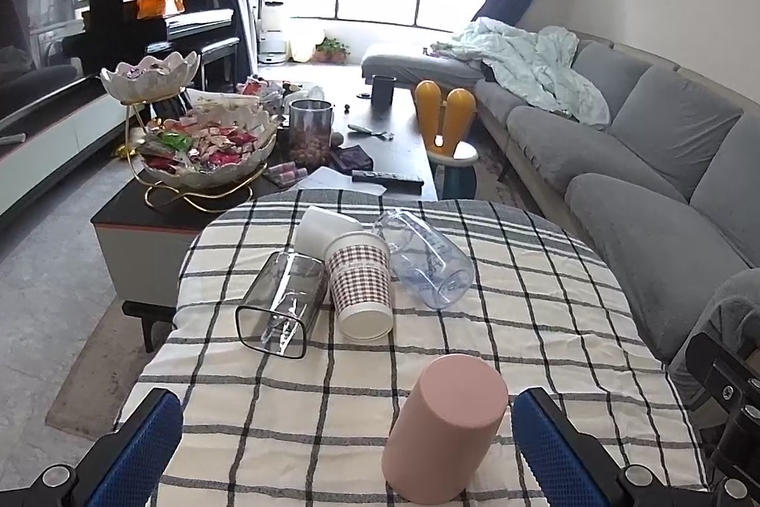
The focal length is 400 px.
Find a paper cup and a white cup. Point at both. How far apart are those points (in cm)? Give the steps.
Paper cup: at (357, 257), depth ~ 39.4 cm
White cup: at (320, 225), depth ~ 42.9 cm
Offset in the image plane ~ 5.3 cm
Depth offset = 42.9 - 39.4 = 3.5 cm
Distance = sqrt(offset in the image plane**2 + depth offset**2) = sqrt(5.3**2 + 3.5**2) = 6.4 cm
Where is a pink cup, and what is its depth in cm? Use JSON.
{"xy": [448, 422], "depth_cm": 21.2}
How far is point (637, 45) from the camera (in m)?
1.70
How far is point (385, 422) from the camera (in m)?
0.32
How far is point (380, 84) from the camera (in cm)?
137.5
